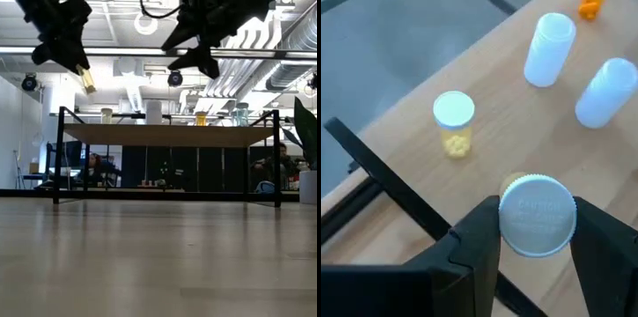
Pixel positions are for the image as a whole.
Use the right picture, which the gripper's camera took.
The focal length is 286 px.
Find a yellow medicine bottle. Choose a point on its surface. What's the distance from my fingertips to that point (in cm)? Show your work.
Where the fingertips would meet: at (539, 210), depth ≈ 11.0 cm
Yellow medicine bottle: at (536, 214), depth ≈ 9.4 cm
Ahead = object depth - fingertip depth = 9.4 - 11.0 = -1.6 cm
Right of the fingertips ≈ -0.2 cm
Down from the fingertips ≈ -0.1 cm
Straight-line distance = √(ahead² + right² + down²) = √((-1.6)² + (-0.2)² + (-0.1)²) = 1.6 cm
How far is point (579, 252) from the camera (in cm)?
9.0
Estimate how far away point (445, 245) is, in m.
0.067
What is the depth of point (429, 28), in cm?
150.5
